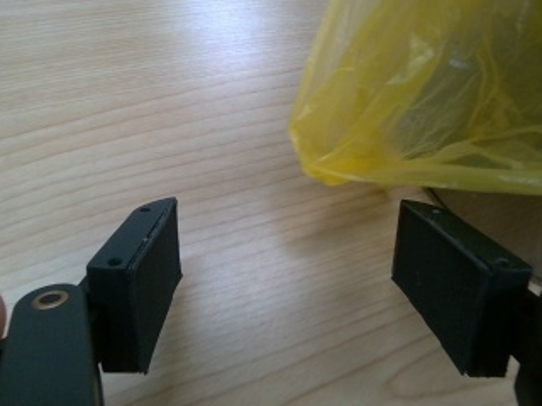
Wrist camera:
[INFO] lens-to-pixel x=117, y=117 distance: 14 centimeters
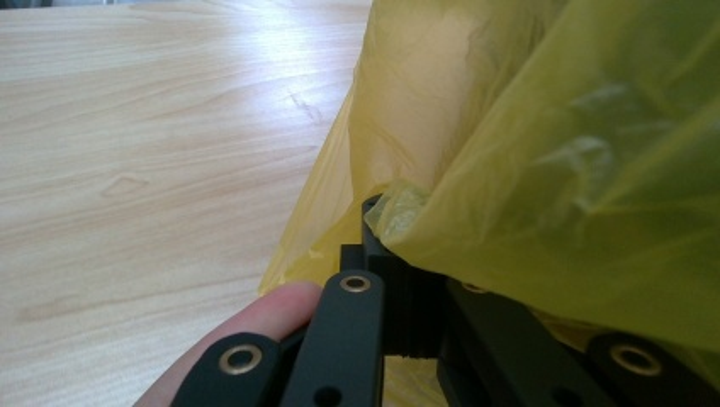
[INFO] lens-to-pixel x=67, y=373 distance: 14 centimeters
